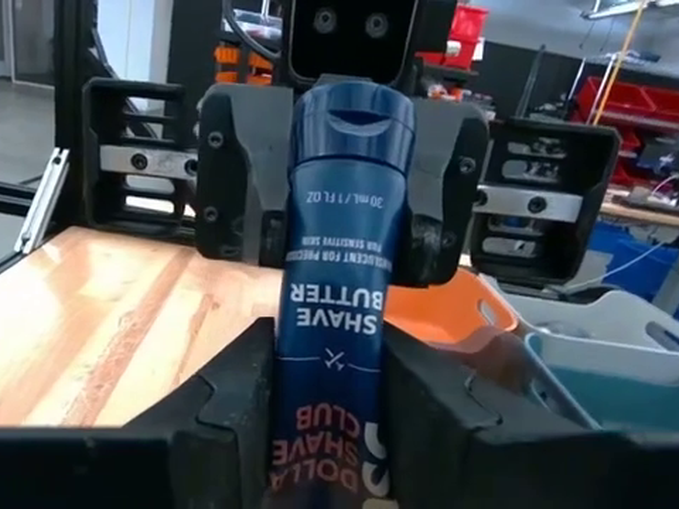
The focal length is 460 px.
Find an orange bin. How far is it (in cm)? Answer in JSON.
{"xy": [444, 311], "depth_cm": 52.1}
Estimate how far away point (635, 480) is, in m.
0.035
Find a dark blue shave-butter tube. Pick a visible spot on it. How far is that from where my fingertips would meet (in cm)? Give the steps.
Where the fingertips would meet: at (317, 334), depth ≈ 10.9 cm
Dark blue shave-butter tube: at (352, 120), depth ≈ 9.8 cm
Ahead = object depth − fingertip depth = 9.8 − 10.9 = -1.1 cm
Right of the fingertips ≈ 0.7 cm
Down from the fingertips ≈ -4.7 cm
Distance = √(ahead² + right² + down²) = √((-1.1)² + 0.7² + (-4.7)²) = 4.9 cm
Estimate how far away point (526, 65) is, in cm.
395.5
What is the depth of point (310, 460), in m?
0.087
